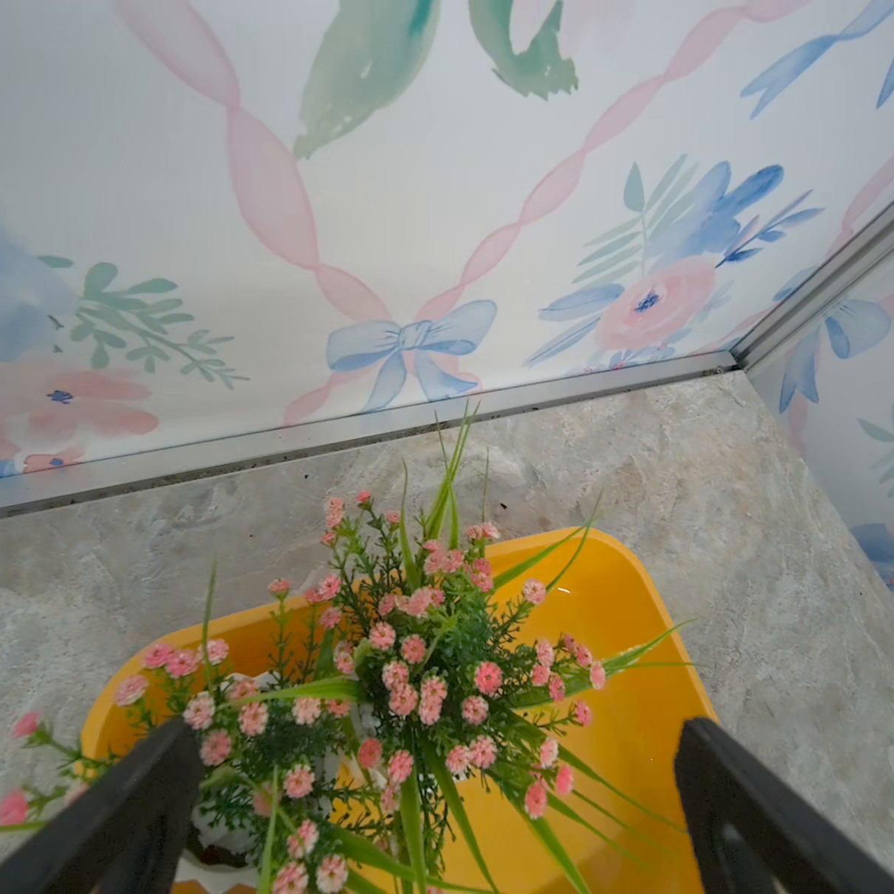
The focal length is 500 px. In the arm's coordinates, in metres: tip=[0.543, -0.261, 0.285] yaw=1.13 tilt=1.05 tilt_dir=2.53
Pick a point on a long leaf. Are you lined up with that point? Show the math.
Long leaf: at (437, 765)
Where the gripper would land if lowered vertically: (348, 764)
Error right in the image: about 0.034 m
Error up in the image: about -0.001 m
Image right, in the arm's axes = (cos(yaw), sin(yaw)) = (cos(1.13), sin(1.13)) = (0.427, 0.904)
Image up, in the arm's axes = (-sin(yaw), cos(yaw)) = (-0.904, 0.427)
Move = error right * image right + error up * image up = 0.034 * (0.427, 0.904) + (-0.001) * (-0.904, 0.427) = (0.015, 0.030) m
Goal = tip + move = (0.543, -0.261) + (0.015, 0.030) = (0.558, -0.231) m
Length of the move = sqrt(0.015^2 + 0.030^2) = 0.034 m
Lined up (within 0.02 m)? 0.034 >= 0.02, so no
